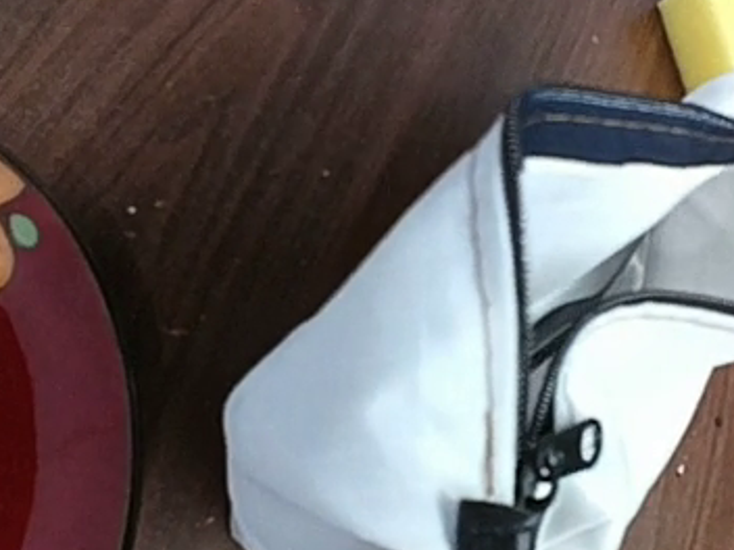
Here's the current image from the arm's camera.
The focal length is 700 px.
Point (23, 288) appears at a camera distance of 6.2 inches.
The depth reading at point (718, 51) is 10.4 inches.
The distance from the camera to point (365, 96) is 8.6 inches.
